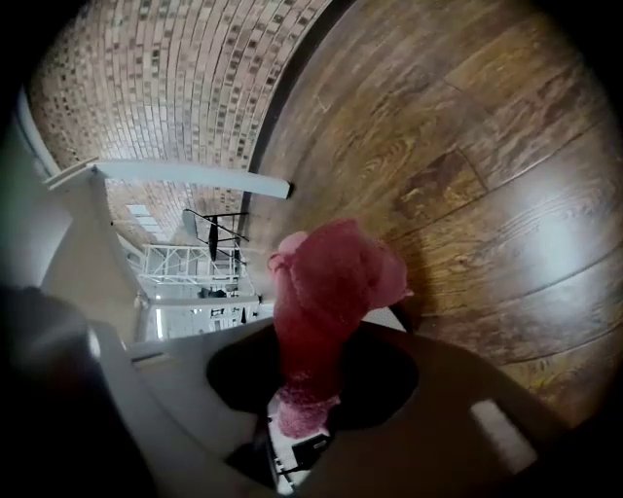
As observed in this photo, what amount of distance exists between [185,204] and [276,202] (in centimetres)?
159.7

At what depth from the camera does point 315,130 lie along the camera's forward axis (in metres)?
0.368

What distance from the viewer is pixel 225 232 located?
2167 mm

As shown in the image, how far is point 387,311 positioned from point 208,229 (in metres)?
2.588

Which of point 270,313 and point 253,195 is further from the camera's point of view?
point 253,195

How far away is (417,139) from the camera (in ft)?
0.468

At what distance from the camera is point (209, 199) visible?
1.435 m

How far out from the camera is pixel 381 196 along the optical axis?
197mm

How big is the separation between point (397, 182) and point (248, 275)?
4.959 ft

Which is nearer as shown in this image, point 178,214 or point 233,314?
point 178,214

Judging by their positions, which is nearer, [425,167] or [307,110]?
[425,167]

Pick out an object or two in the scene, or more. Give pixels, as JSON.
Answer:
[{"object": "pink cloth", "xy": [331, 283]}]

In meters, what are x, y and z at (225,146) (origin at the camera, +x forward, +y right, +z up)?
(0.922, -0.704, 0.773)

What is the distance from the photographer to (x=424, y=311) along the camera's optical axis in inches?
5.38

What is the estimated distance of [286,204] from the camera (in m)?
0.524

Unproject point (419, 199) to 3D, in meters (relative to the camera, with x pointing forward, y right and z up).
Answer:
(0.150, 0.123, 0.053)

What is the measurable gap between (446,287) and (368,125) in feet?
0.897

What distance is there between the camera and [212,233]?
129.6 cm
